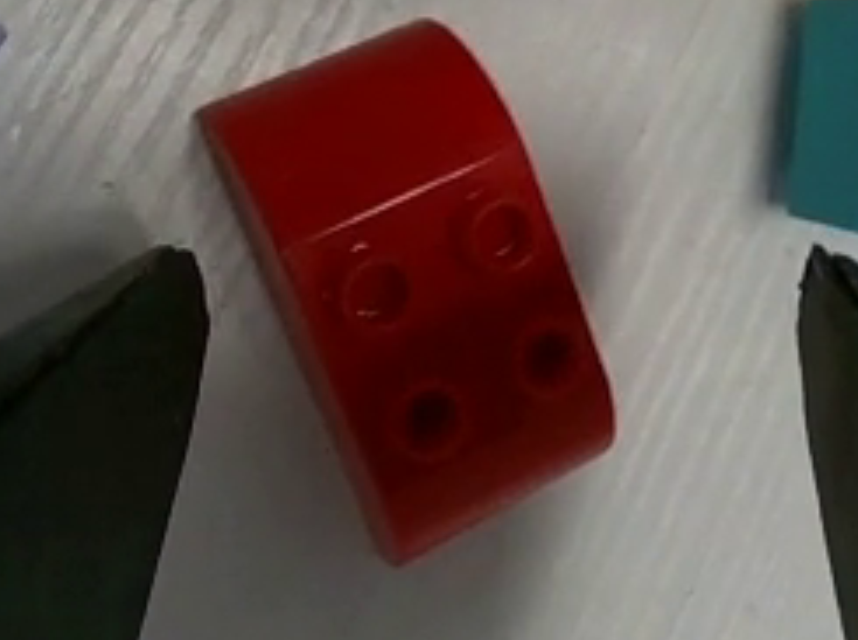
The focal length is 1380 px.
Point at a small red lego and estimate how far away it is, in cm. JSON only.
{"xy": [379, 173], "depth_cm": 15.7}
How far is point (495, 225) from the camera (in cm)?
16.2
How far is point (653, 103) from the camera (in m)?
0.19
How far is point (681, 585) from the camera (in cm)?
19.8
